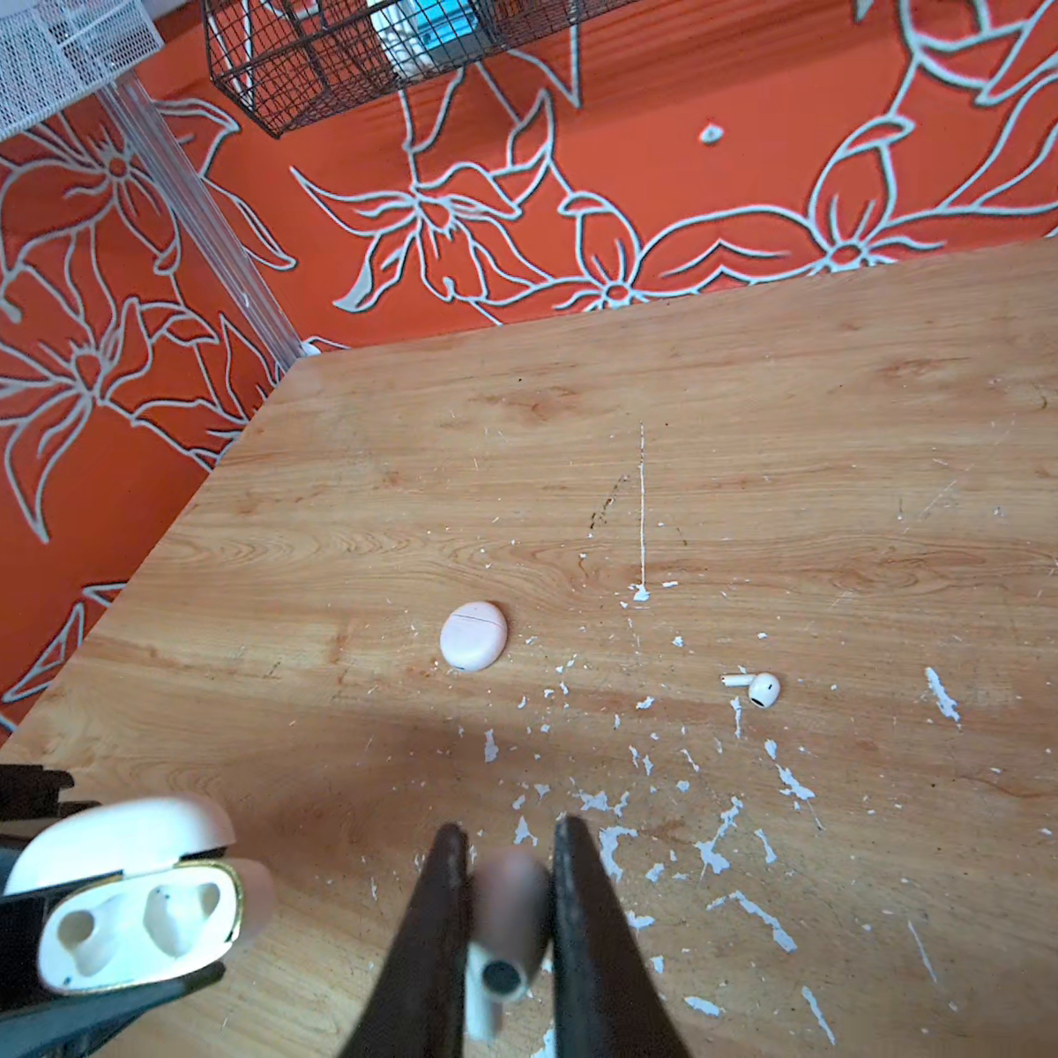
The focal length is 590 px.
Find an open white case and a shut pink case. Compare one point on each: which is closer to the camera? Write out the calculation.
Open white case: pixel (141, 927), depth ≈ 15.1 cm
Shut pink case: pixel (473, 634), depth ≈ 42.2 cm
Compare the depths: 15.1 < 42.2
Closer: open white case
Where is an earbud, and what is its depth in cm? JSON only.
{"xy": [505, 954], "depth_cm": 7.5}
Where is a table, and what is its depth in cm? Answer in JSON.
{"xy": [969, 457], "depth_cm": 40.1}
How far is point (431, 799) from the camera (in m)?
0.37
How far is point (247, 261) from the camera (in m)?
0.83
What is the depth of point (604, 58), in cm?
54.7
